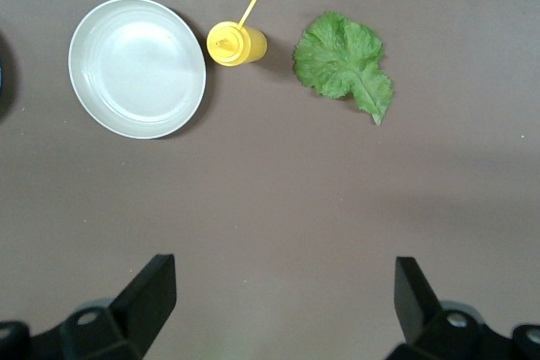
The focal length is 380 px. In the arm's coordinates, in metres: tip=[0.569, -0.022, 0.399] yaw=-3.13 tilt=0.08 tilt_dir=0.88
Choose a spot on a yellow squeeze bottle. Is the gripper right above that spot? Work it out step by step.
Yellow squeeze bottle: at (234, 44)
Going straight down, the gripper lands at: (316, 122)
Offset right in the picture ≈ -0.079 m
Offset up in the picture ≈ 0.108 m
Picture right, in the arm's axes = (cos(yaw), sin(yaw)) = (cos(-3.13), sin(-3.13)) = (-1.000, -0.012)
Picture up, in the arm's axes = (-sin(yaw), cos(yaw)) = (0.012, -1.000)
Move = offset right * picture right + offset up * picture up = -0.079 * (-1.000, -0.012) + 0.108 * (0.012, -1.000) = (0.080, -0.107) m
New position = tip + move = (0.569, -0.022) + (0.080, -0.107) = (0.649, -0.129) m
Length of the move = sqrt(0.080^2 + (-0.107)^2) = 0.134 m
Lined up (within 0.02 m)? 0.134 >= 0.02, so no
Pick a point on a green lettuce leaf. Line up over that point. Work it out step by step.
Green lettuce leaf: at (337, 53)
Going straight down, the gripper lands at: (316, 122)
Offset right in the picture ≈ 0.031 m
Offset up in the picture ≈ 0.099 m
Picture right, in the arm's axes = (cos(yaw), sin(yaw)) = (cos(-3.13), sin(-3.13)) = (-1.000, -0.012)
Picture up, in the arm's axes = (-sin(yaw), cos(yaw)) = (0.012, -1.000)
Move = offset right * picture right + offset up * picture up = 0.031 * (-1.000, -0.012) + 0.099 * (0.012, -1.000) = (-0.030, -0.099) m
New position = tip + move = (0.569, -0.022) + (-0.030, -0.099) = (0.539, -0.121) m
Length of the move = sqrt((-0.030)^2 + (-0.099)^2) = 0.103 m
Lined up already (within 0.02 m)? 0.103 >= 0.02, so no
